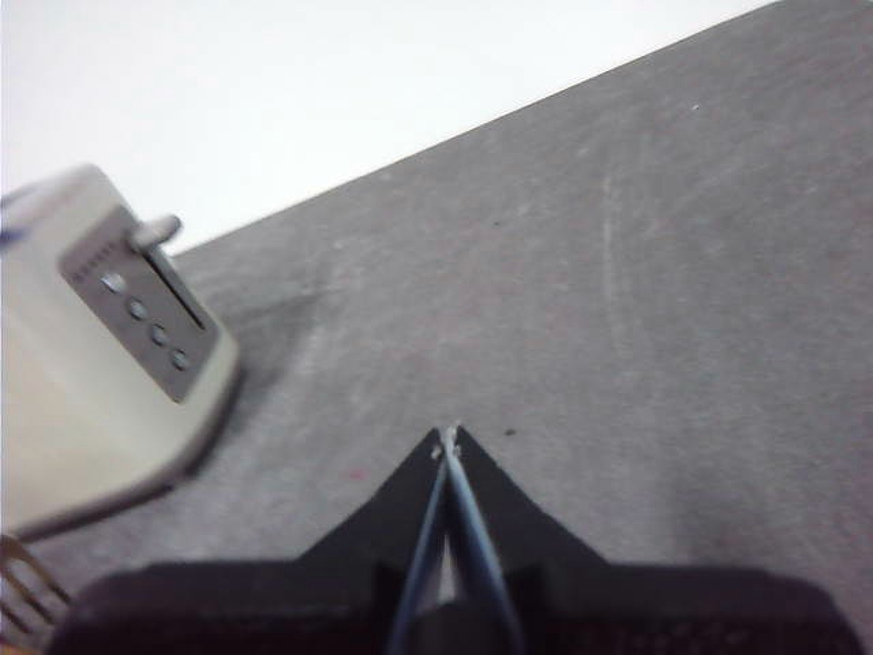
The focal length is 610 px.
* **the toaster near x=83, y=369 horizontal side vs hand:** left
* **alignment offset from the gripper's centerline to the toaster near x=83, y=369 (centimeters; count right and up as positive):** -20.0, -7.3
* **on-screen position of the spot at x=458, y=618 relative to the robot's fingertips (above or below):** below
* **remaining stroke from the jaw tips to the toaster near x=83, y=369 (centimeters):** 20.4
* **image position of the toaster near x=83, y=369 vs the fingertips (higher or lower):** higher
